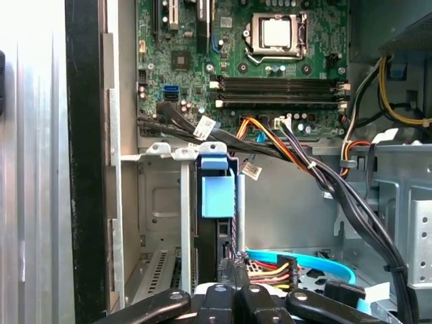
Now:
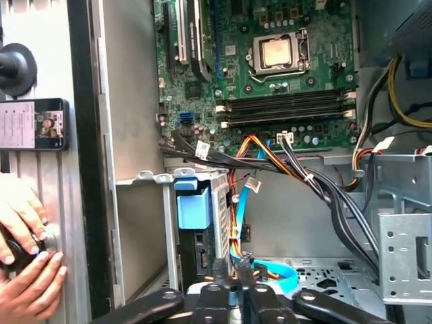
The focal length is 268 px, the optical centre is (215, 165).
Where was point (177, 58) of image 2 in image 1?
[166, 20]
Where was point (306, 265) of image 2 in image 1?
hidden
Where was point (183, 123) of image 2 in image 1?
[168, 98]
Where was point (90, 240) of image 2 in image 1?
[81, 234]
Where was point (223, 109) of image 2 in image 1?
[218, 85]
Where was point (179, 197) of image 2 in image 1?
[204, 178]
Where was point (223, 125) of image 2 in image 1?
[217, 104]
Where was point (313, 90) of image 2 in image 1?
[308, 78]
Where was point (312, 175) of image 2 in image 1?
[314, 163]
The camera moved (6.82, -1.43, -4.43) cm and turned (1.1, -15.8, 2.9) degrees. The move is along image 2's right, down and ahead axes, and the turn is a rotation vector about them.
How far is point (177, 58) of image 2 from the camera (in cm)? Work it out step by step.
Match in image 1: (166, 20)
Lens distortion: small
With the camera's turn undone = (166, 20) rotated by (-1.1, 15.8, -2.9) degrees = (234, 29)
Disparity in x = 234 - 177 = 57 px
Pixels from centre = 234 - 215 = 19 px
Depth = (focal length * move right - pixels from centre * move ahead) / disparity = (268 * 6.82 - 19 * (-4.43)) / 57 = (1827.76 - (-84.17)) / 57 = 1911.93 / 57 = 33.5 cm
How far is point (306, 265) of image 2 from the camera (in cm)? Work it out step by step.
Match in image 1: hidden, so can't triangulate
Estimated depth ~ 34.0 cm
